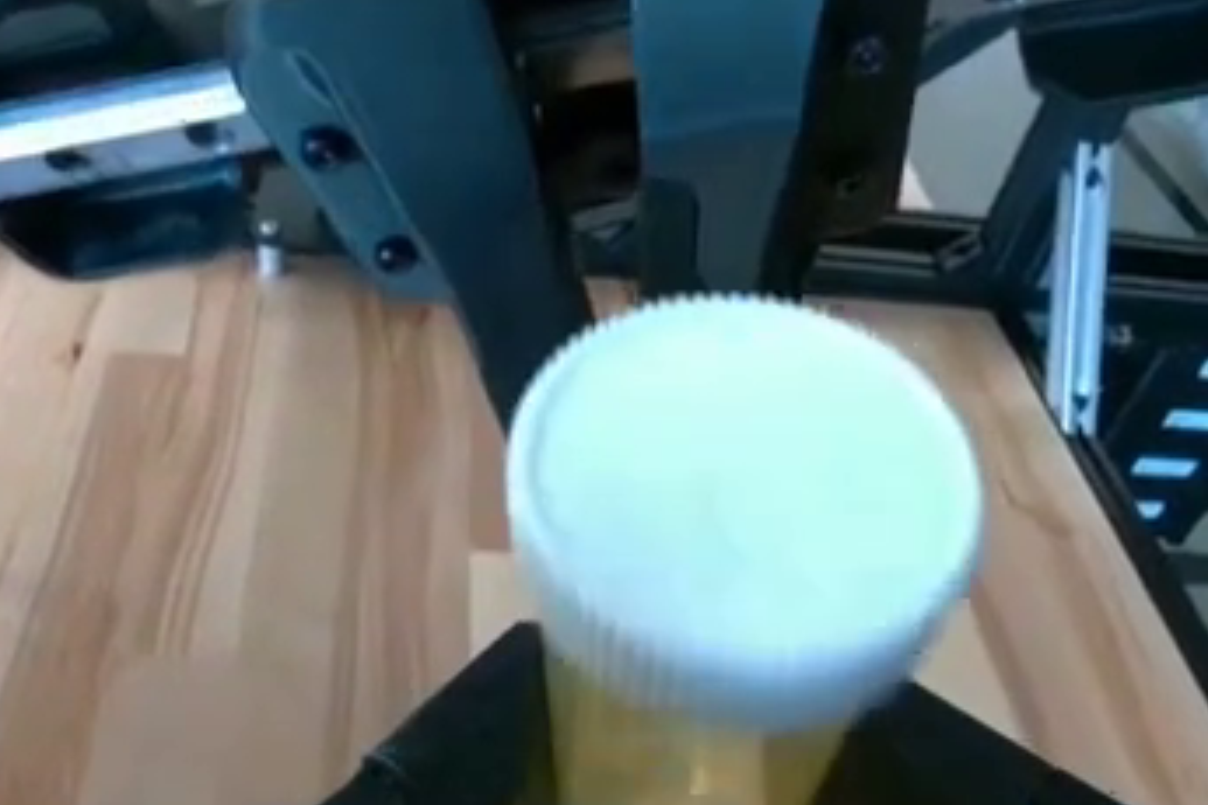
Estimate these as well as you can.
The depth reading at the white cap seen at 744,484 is 7.0 centimeters.
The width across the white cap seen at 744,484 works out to 2.9 centimeters.
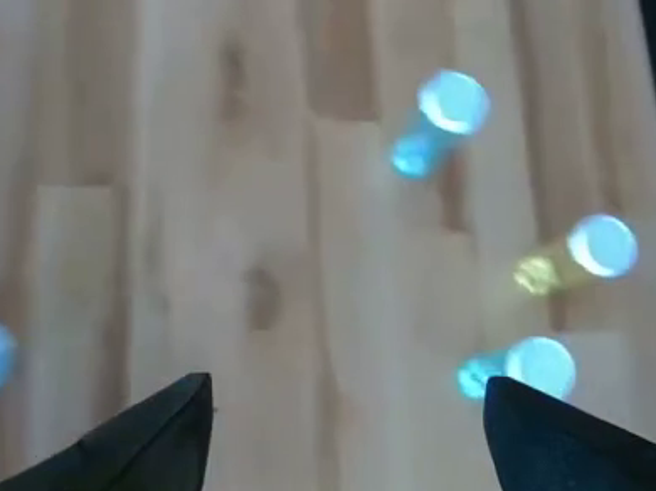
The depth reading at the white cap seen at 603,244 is 24.2 centimeters.
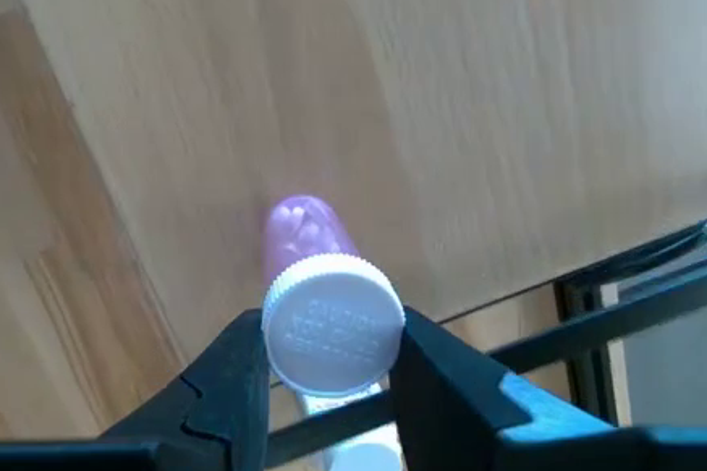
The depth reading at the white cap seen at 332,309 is 9.4 centimeters.
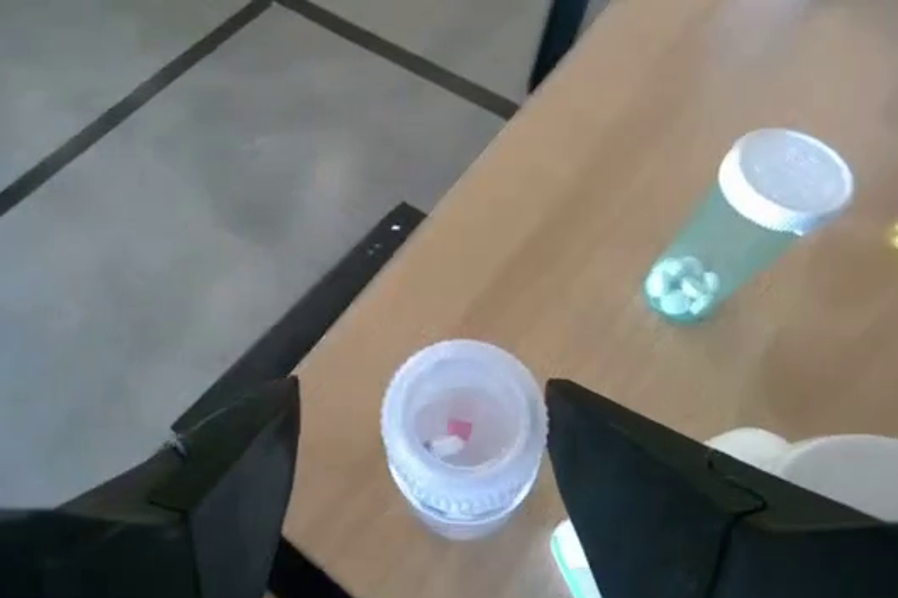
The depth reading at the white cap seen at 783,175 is 12.7 centimeters.
